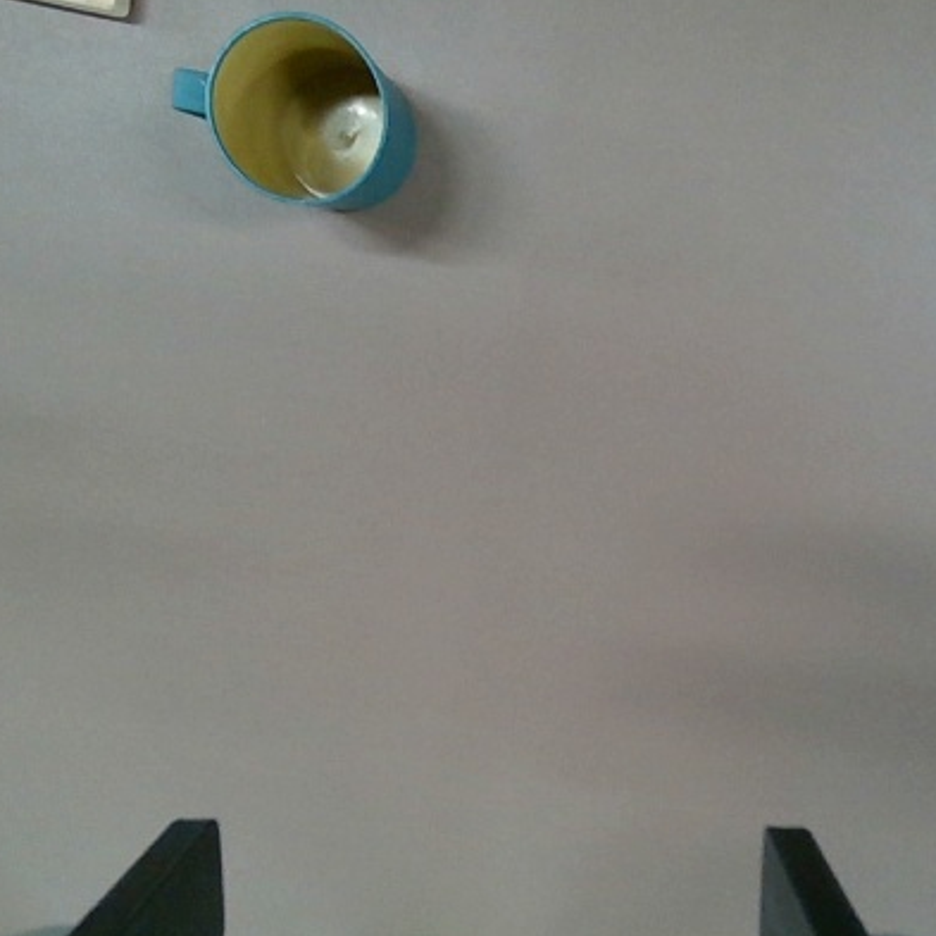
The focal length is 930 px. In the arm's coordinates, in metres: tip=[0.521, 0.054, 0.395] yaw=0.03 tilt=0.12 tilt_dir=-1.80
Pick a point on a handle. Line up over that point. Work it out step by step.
Handle: pixel (186, 79)
Spot straight below the gripper: (556, 456)
Gap right in the picture ≈ -0.166 m
Gap up in the picture ≈ 0.195 m
Picture right, in the arm's axes = (cos(yaw), sin(yaw)) = (cos(0.03), sin(0.03)) = (1.000, 0.030)
Picture up, in the arm's axes = (-sin(yaw), cos(yaw)) = (-0.030, 1.000)
Move = gap right × picture right + gap up × picture up = -0.166 × (1.000, 0.030) + 0.195 × (-0.030, 1.000) = (-0.172, 0.190) m
New position = tip + move = (0.521, 0.054) + (-0.172, 0.190) = (0.349, 0.244) m
Length of the move = √((-0.172)² + 0.190²) = 0.256 m
Lined up already (within 0.02 m)? 0.256 ≥ 0.02, so no
